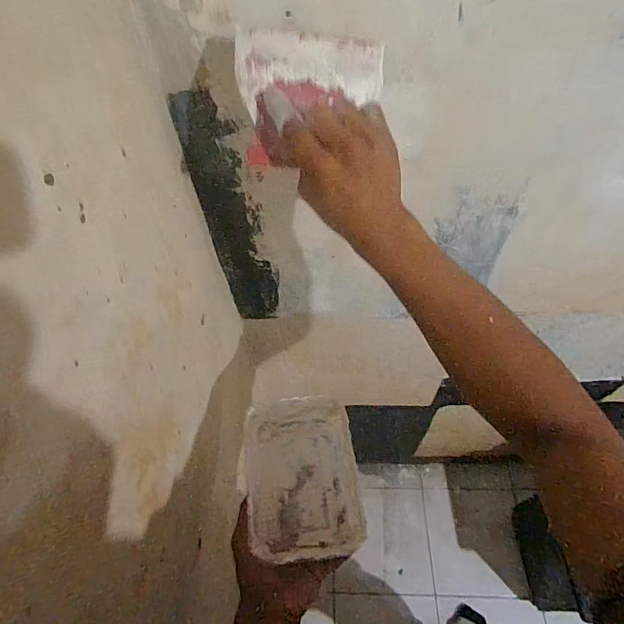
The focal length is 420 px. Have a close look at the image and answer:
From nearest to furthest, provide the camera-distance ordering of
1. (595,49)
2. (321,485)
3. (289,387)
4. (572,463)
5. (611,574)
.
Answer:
(611,574) → (572,463) → (595,49) → (321,485) → (289,387)

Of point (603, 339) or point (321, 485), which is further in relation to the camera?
point (603, 339)

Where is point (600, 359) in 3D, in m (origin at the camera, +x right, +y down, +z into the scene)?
(0.568, 0.094, 0.822)

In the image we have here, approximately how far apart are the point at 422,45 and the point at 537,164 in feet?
0.644

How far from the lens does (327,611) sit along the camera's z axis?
118.0 cm

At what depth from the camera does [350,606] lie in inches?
46.79

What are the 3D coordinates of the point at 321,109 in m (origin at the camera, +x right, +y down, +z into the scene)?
(0.007, -0.158, 0.325)

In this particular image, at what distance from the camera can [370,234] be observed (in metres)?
0.349

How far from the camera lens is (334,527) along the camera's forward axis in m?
0.455

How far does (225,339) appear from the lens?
0.625 meters

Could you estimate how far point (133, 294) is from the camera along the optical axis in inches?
13.75

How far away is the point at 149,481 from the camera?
1.221ft

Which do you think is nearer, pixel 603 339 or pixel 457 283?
pixel 457 283

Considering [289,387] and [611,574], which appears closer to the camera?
[611,574]

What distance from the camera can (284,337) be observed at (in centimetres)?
77.4

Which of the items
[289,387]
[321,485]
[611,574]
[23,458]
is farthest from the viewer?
[289,387]

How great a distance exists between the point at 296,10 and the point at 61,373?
33.3cm

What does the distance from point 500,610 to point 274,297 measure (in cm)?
113.8

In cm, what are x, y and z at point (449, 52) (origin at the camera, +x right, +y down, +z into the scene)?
(12.5, -23.5, 37.8)

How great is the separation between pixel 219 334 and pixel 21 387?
367mm

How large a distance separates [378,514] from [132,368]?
117.3cm

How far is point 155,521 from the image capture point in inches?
15.11

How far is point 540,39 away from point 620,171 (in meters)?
0.202
